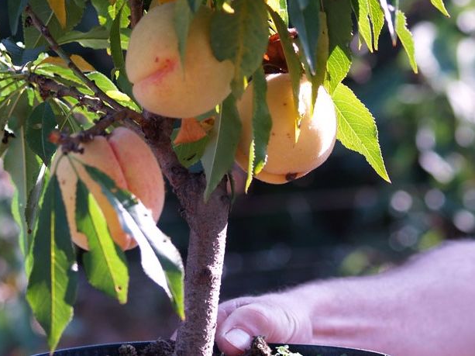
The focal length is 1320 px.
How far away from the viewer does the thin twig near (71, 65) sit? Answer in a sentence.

The distance between the lens and the thin twig near (71, 65) is 917 millimeters.

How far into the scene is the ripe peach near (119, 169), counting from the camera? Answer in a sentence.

The ripe peach near (119, 169) lies at roughly 822 millimeters from the camera.

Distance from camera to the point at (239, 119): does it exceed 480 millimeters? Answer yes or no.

Yes.

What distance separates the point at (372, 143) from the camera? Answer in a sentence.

From where the picture was taken, the point at (372, 143) is about 934 millimeters away.

